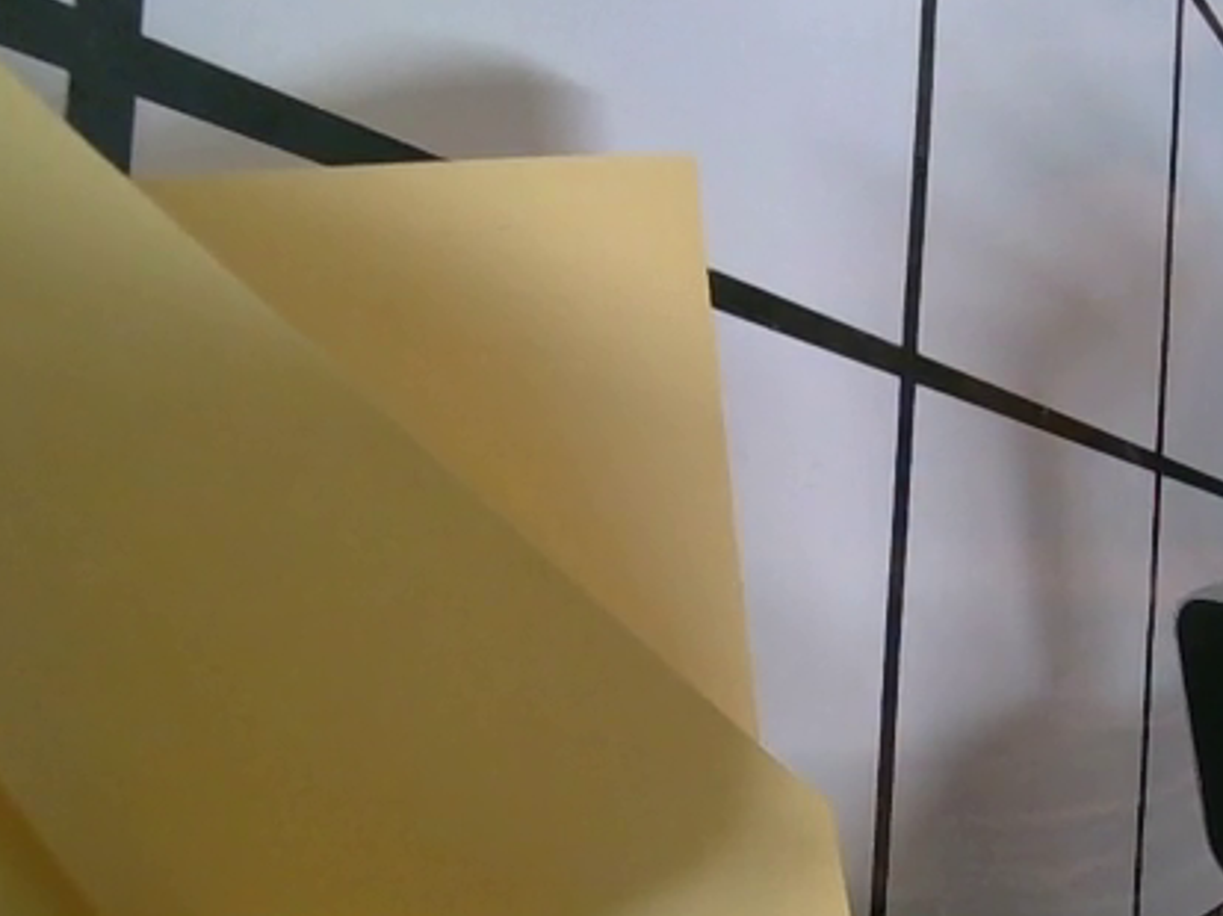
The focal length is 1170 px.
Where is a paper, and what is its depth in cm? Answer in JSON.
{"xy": [308, 722], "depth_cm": 7.7}
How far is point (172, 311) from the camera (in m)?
0.07
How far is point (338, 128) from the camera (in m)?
0.09
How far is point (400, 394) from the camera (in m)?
0.08
